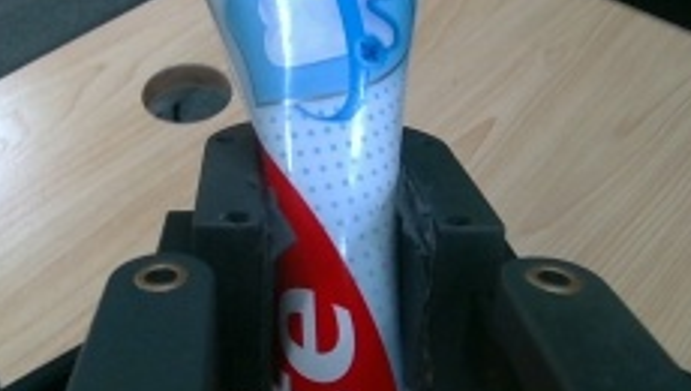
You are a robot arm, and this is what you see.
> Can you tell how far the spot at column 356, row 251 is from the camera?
Approx. 0.089 meters
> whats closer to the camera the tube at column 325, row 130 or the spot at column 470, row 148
The tube at column 325, row 130
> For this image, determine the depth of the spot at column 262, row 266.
Approx. 0.081 meters
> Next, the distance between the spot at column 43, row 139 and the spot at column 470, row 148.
Approx. 0.216 meters
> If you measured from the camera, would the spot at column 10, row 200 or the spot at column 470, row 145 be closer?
The spot at column 10, row 200
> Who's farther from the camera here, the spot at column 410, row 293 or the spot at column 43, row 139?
The spot at column 43, row 139
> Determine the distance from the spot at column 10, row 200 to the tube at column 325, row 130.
Approx. 0.251 meters
